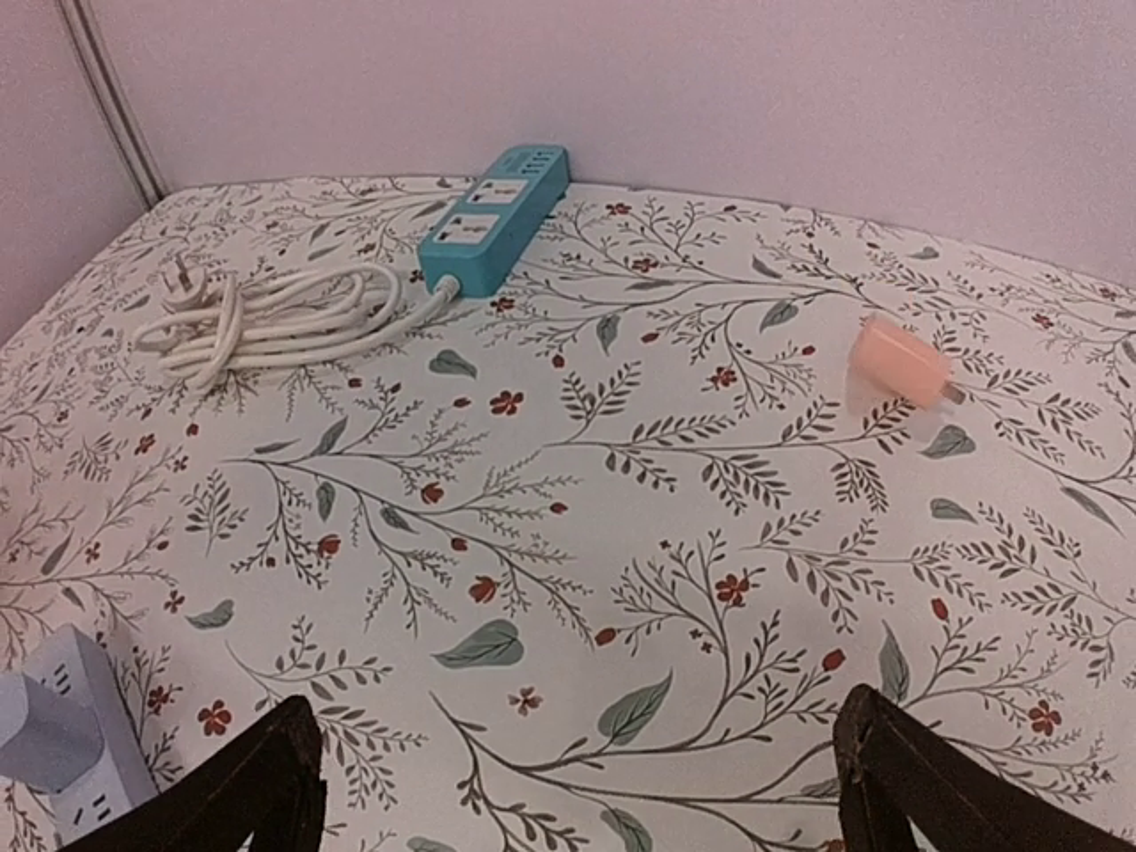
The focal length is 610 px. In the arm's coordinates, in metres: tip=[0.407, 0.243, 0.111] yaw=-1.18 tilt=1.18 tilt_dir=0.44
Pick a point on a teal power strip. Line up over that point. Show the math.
Teal power strip: pixel (487, 229)
Going straight down, the gripper lands at: (615, 803)
Offset right in the picture ≈ -0.059 m
Offset up in the picture ≈ 0.303 m
Picture right, in the arm's axes = (cos(yaw), sin(yaw)) = (cos(-1.18), sin(-1.18)) = (0.381, -0.925)
Picture up, in the arm's axes = (-sin(yaw), cos(yaw)) = (0.925, 0.381)
Move = offset right × picture right + offset up × picture up = -0.059 × (0.381, -0.925) + 0.303 × (0.925, 0.381) = (0.258, 0.170) m
New position = tip + move = (0.407, 0.243) + (0.258, 0.170) = (0.665, 0.413) m
Distance to move = √(0.258² + 0.170²) = 0.309 m
Already lined up (within 0.02 m)? 0.309 ≥ 0.02, so no
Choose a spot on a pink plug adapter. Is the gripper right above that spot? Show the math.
Pink plug adapter: pixel (890, 355)
Going straight down, the gripper lands at: (615, 803)
Offset right in the picture ≈ 0.143 m
Offset up in the picture ≈ 0.174 m
Picture right, in the arm's axes = (cos(yaw), sin(yaw)) = (cos(-1.18), sin(-1.18)) = (0.381, -0.925)
Picture up, in the arm's axes = (-sin(yaw), cos(yaw)) = (0.925, 0.381)
Move = offset right × picture right + offset up × picture up = 0.143 × (0.381, -0.925) + 0.174 × (0.925, 0.381) = (0.215, -0.066) m
New position = tip + move = (0.407, 0.243) + (0.215, -0.066) = (0.622, 0.177) m
Distance to move = √(0.215² + (-0.066)²) = 0.225 m
Lined up (within 0.02 m)? 0.225 ≥ 0.02, so no
